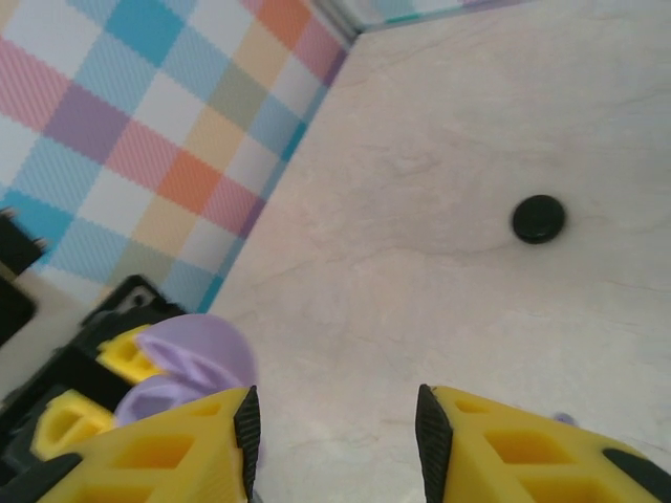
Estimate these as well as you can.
Which is further off, the point at 158,452 or the point at 503,232?
Probably the point at 503,232.
Straight-line distance, the point at 609,118 to the point at 158,452? Answer in cm.
About 46.7 cm apart.
Looking at this photo, what's the depth of the point at 570,175? Answer in cm.
The depth is 39.5 cm.
